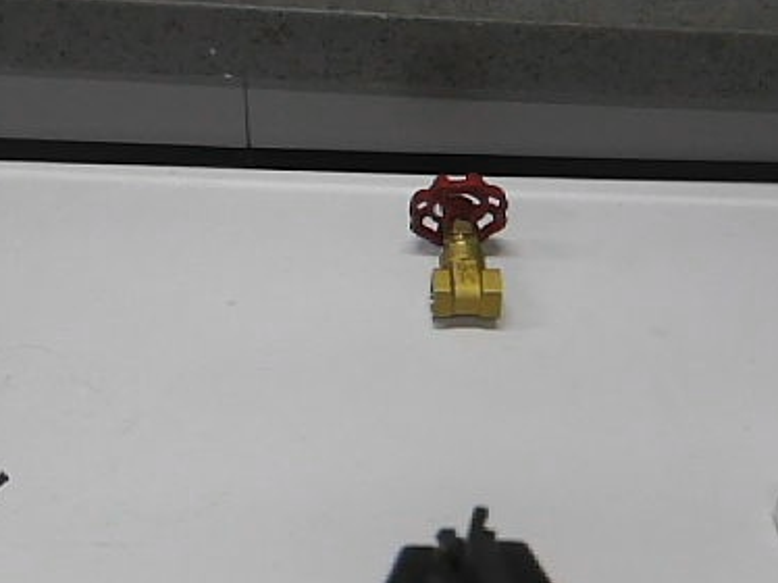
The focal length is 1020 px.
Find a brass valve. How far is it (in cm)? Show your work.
Position in the image: (458, 213)
Endpoints: (453, 320), (459, 178)
Apparent size = sqrt((459 - 453)^2 + (320 - 178)^2) = 142 px
True size ≈ 7.4 cm
Depth = focal length * true size / apparent size = 1020 * 7.4 / 142 = 53.2 cm
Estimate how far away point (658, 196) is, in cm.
59.9
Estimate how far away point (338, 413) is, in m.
0.459
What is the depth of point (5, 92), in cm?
55.3
